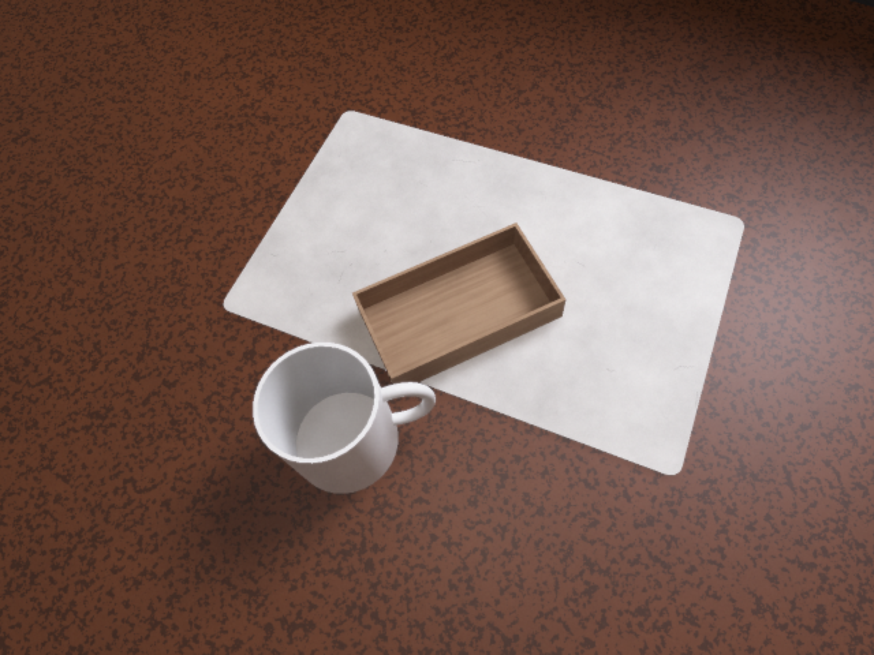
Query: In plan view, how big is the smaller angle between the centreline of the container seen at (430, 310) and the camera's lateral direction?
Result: 25°
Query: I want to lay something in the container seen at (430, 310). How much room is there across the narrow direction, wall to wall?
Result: 8 cm
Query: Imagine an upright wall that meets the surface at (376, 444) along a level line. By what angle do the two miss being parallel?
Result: 0°
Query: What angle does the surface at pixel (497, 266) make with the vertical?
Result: 90°
